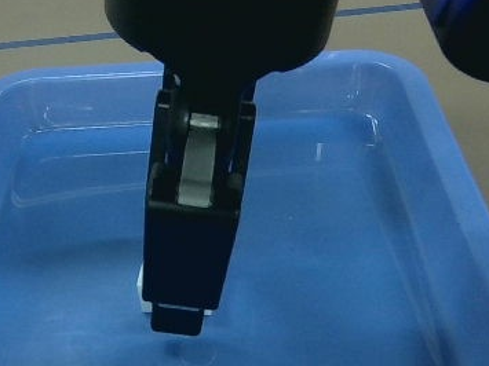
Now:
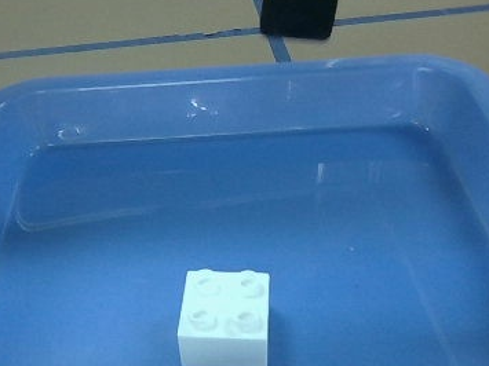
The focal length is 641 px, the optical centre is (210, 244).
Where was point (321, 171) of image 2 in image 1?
[276, 152]
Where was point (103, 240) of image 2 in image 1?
[84, 211]
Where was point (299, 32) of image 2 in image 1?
moved
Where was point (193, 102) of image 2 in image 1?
hidden
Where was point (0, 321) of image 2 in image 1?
out of view
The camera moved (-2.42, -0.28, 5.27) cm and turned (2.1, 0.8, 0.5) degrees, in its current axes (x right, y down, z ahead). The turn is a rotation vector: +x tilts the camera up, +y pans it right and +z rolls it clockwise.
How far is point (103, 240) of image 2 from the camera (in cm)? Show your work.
Same point in image 1: (84, 211)
Lens distortion: small
Without the rotation = (84, 211) rotated by (-2.1, -0.8, -0.5) degrees = (75, 236)
Disparity in x = 75 - 103 = -28 px
Pixels from centre = 75 - 210 = -135 px
Depth = (focal length × move right - pixels from centre × move ahead) / disparity = (641 × (-2.42) - (-135) × 5.27) / (-28) = (-1551.22 - (-711.45)) / (-28) = -839.77 / (-28) = 30.0 cm
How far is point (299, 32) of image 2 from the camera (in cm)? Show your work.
Same point in image 1: it moved, so can't triangulate
Depth by eye ≈ 23.2 cm
